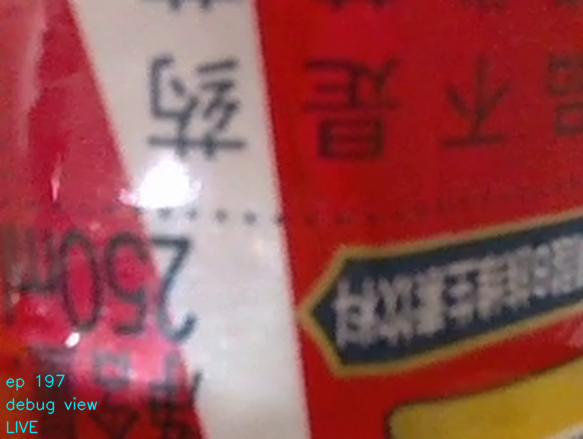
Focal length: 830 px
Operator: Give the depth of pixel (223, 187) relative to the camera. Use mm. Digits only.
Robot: 48
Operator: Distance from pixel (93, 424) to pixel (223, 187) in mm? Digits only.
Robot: 17
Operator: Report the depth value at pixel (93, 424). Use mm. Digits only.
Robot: 51
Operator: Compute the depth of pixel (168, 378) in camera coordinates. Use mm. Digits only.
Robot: 50
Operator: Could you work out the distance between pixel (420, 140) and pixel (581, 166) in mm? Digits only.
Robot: 12
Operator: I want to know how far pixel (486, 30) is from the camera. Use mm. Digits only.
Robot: 49
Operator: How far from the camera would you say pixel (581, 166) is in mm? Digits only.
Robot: 54
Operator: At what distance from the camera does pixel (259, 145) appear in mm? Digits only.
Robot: 47
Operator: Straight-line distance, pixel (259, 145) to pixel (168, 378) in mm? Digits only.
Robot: 15
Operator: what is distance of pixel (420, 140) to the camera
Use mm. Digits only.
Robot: 49
